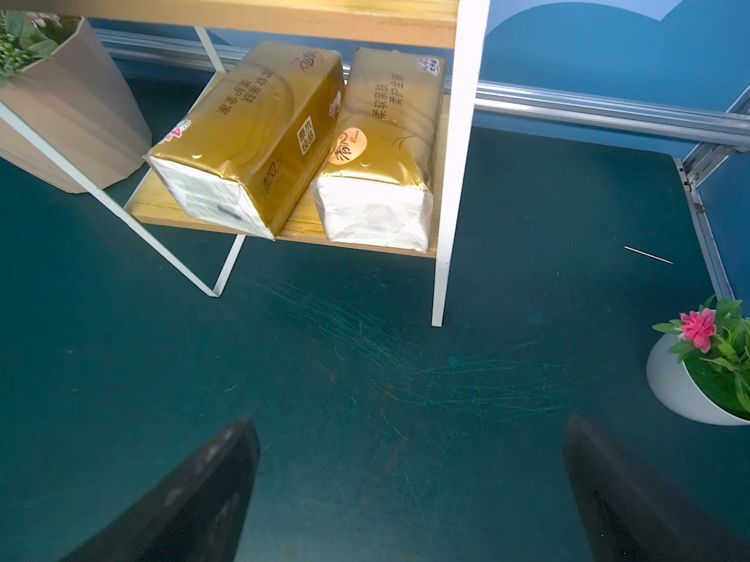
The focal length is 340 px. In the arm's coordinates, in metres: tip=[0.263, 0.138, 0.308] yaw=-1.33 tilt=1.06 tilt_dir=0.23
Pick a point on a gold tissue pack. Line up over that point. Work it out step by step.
Gold tissue pack: at (237, 162)
Spot straight below the gripper: (405, 488)
Error right in the picture ≈ -0.116 m
Error up in the picture ≈ 0.168 m
Picture right, in the arm's axes = (cos(yaw), sin(yaw)) = (cos(-1.33), sin(-1.33)) = (0.238, -0.971)
Picture up, in the arm's axes = (-sin(yaw), cos(yaw)) = (0.971, 0.238)
Move = error right · picture right + error up · picture up = -0.116 · (0.238, -0.971) + 0.168 · (0.971, 0.238) = (0.136, 0.153) m
Target = tip + move = (0.263, 0.138) + (0.136, 0.153) = (0.399, 0.291) m
Distance to move = √(0.136² + 0.153²) = 0.205 m
Lined up before the move (within 0.02 m)? 0.205 ≥ 0.02, so no
